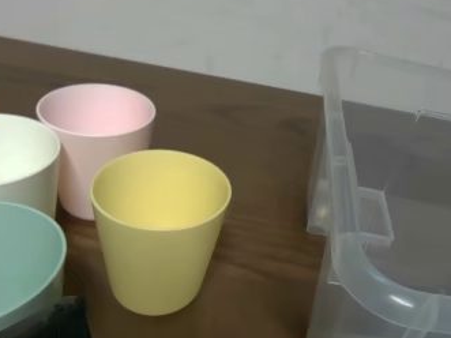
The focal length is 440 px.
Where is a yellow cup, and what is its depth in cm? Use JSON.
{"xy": [161, 192], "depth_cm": 29.3}
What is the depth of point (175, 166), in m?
0.286
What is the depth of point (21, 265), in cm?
22.7
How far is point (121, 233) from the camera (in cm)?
22.8
